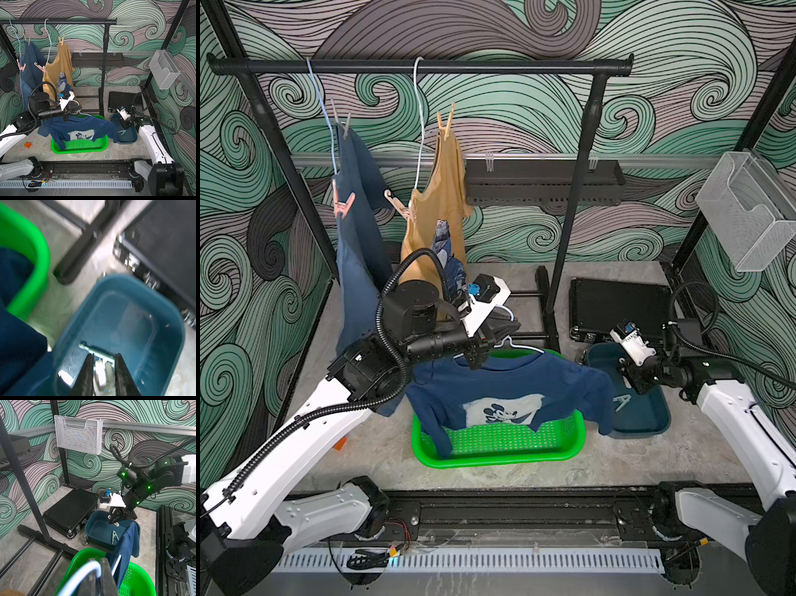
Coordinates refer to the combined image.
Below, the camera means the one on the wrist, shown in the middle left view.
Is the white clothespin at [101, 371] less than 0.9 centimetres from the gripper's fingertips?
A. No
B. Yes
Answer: A
